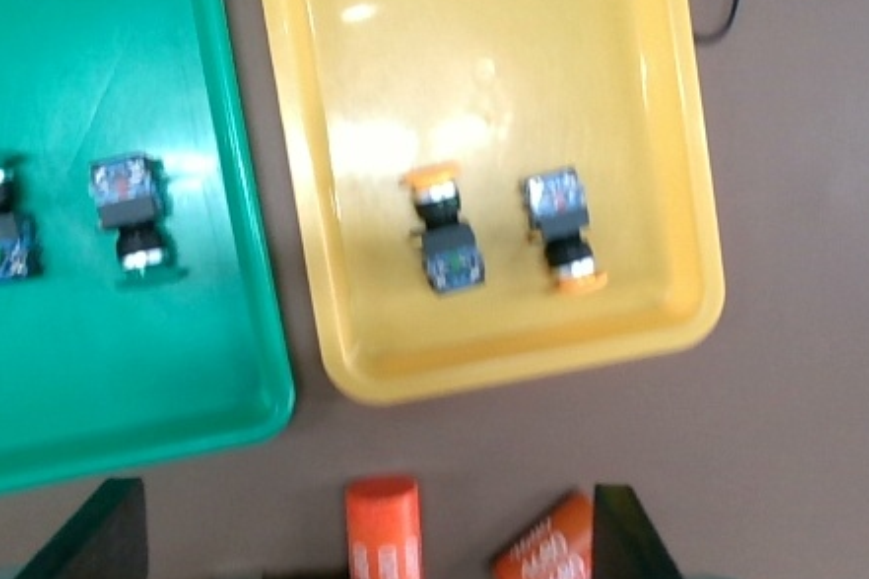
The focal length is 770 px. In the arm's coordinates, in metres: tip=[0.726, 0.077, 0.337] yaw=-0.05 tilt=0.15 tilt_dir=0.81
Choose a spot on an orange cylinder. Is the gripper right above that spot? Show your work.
Orange cylinder: pixel (385, 509)
Where the gripper would land: (353, 318)
Offset right in the picture ≈ 0.018 m
Offset up in the picture ≈ -0.116 m
Picture right, in the arm's axes = (cos(yaw), sin(yaw)) = (cos(-0.05), sin(-0.05)) = (0.999, -0.050)
Picture up, in the arm's axes = (-sin(yaw), cos(yaw)) = (0.050, 0.999)
Move = offset right × picture right + offset up × picture up = 0.018 × (0.999, -0.050) + (-0.116) × (0.050, 0.999) = (0.012, -0.117) m
Goal = tip + move = (0.726, 0.077) + (0.012, -0.117) = (0.738, -0.040) m
Distance to move = √(0.012² + (-0.117)²) = 0.118 m
Lined up (within 0.02 m)? 0.118 ≥ 0.02, so no
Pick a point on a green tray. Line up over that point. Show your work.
Green tray: pixel (60, 40)
Where the gripper would land: (353, 318)
Offset right in the picture ≈ -0.180 m
Offset up in the picture ≈ 0.179 m
Picture right, in the arm's axes = (cos(yaw), sin(yaw)) = (cos(-0.05), sin(-0.05)) = (0.999, -0.050)
Picture up, in the arm's axes = (-sin(yaw), cos(yaw)) = (0.050, 0.999)
Move = offset right × picture right + offset up × picture up = -0.180 × (0.999, -0.050) + 0.179 × (0.050, 0.999) = (-0.171, 0.188) m
Goal = tip + move = (0.726, 0.077) + (-0.171, 0.188) = (0.555, 0.265) m
Distance to move = √((-0.171)² + 0.188²) = 0.254 m
Lined up before moving (within 0.02 m)? 0.254 ≥ 0.02, so no
